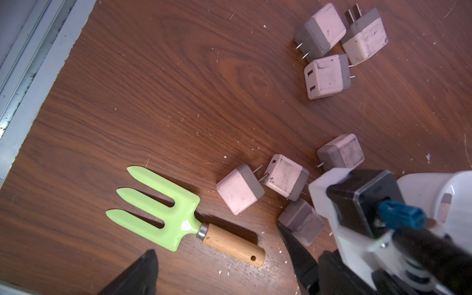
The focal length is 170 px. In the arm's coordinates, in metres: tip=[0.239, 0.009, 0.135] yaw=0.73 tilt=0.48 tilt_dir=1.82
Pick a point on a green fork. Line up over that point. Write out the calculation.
Green fork: pixel (177, 216)
Going straight down, the gripper lands at: (214, 193)
Error right in the image ≈ -0.044 m
Error up in the image ≈ -0.020 m
Image right, in the arm's axes = (cos(yaw), sin(yaw)) = (cos(0.73), sin(0.73)) = (0.745, 0.667)
Image up, in the arm's axes = (-sin(yaw), cos(yaw)) = (-0.667, 0.745)
Move = error right * image right + error up * image up = -0.044 * (0.745, 0.667) + (-0.020) * (-0.667, 0.745) = (-0.019, -0.044) m
Target = tip + move = (0.239, 0.009) + (-0.019, -0.044) = (0.220, -0.035) m
Length of the move = sqrt((-0.019)^2 + (-0.044)^2) = 0.048 m
Lined up already (within 0.02 m)? 0.048 >= 0.02, so no
